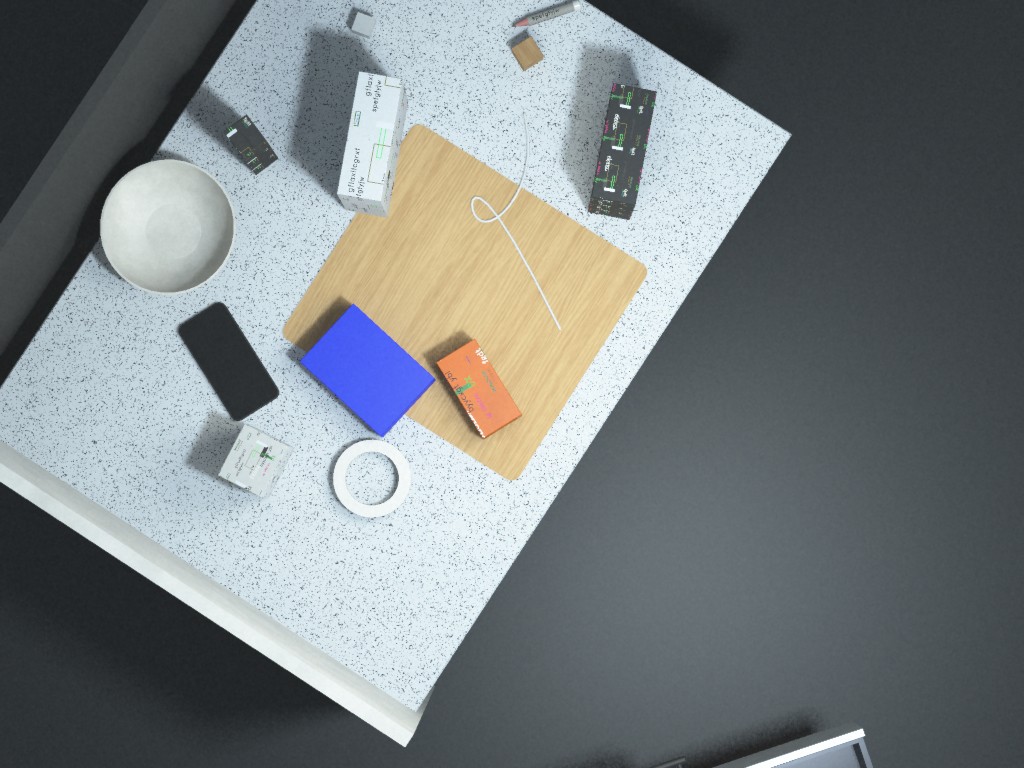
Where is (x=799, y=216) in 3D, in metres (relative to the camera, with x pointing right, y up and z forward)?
(0.479, 0.279, 4.537)

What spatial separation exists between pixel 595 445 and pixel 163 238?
95.9 centimetres

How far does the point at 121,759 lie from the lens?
449.6 centimetres

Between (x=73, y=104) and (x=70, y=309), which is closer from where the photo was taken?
(x=70, y=309)

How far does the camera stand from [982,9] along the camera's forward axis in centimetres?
455.3

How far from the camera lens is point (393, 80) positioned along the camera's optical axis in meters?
3.675

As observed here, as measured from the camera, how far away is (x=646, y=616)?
4.506m

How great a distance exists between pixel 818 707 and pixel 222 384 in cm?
124.0

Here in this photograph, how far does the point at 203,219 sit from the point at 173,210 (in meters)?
0.045

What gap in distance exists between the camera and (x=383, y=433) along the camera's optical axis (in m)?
3.796

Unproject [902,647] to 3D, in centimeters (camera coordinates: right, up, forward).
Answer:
(64.5, -43.5, 450.3)

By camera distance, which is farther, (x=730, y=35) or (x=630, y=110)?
(x=730, y=35)

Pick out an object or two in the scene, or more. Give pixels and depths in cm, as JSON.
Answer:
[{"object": "phone", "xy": [228, 361], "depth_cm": 385.6}]

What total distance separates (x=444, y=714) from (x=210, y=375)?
0.908 meters

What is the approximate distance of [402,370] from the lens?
3.799m

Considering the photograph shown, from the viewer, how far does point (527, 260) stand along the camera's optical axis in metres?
3.869

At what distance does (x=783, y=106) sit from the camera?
14.913ft

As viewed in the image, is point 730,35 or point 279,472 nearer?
point 279,472
